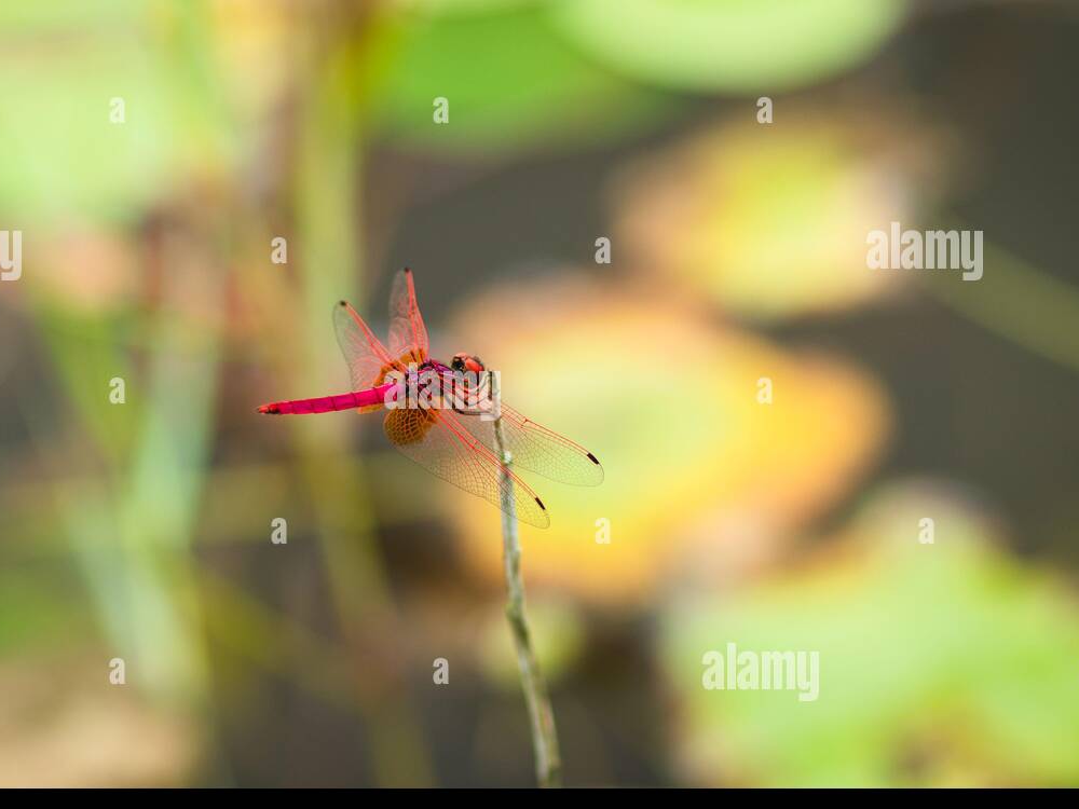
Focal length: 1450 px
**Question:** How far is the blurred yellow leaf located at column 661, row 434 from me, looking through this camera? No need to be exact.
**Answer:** About 40 cm.

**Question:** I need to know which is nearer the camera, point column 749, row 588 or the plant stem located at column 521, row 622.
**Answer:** The plant stem located at column 521, row 622.

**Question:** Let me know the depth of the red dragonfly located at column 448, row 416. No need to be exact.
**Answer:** About 22 cm.

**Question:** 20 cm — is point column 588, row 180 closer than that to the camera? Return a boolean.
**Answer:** False

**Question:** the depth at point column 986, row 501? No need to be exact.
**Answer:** About 41 cm.

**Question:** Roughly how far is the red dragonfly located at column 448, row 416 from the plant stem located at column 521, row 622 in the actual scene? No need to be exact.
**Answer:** About 4 cm.

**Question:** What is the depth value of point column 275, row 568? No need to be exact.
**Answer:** About 40 cm.

